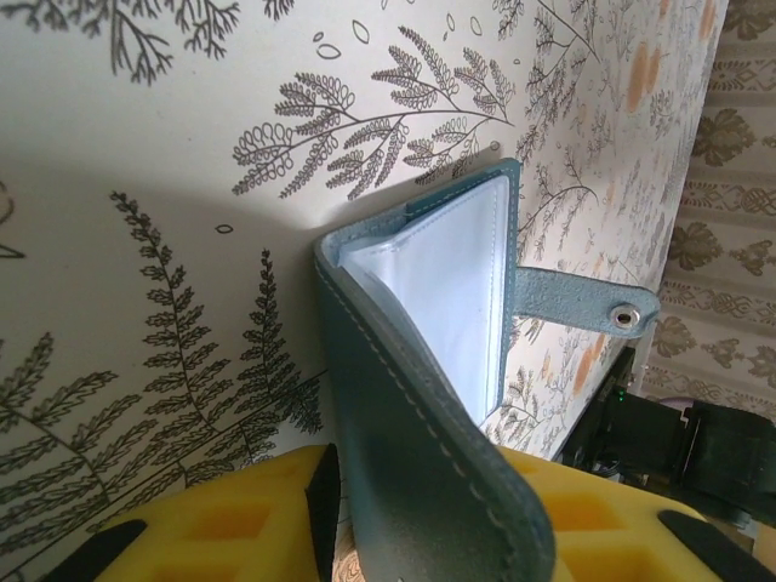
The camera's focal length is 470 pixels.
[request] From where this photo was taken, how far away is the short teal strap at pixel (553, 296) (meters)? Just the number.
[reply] 0.172
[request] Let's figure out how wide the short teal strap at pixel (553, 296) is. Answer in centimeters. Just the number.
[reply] 1.9
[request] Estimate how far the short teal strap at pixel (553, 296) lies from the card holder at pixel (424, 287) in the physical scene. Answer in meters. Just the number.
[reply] 0.068
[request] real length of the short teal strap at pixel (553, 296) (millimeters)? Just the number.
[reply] 48
